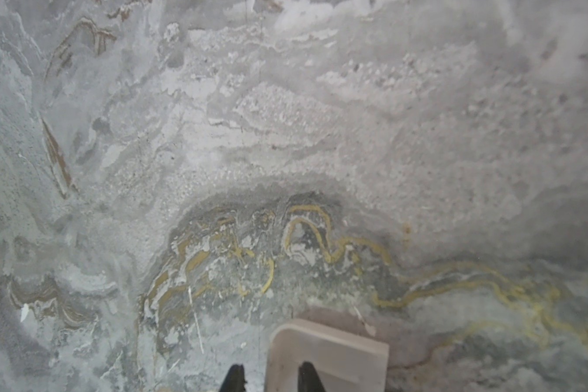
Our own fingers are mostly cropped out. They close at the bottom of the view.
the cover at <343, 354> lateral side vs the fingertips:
Right.
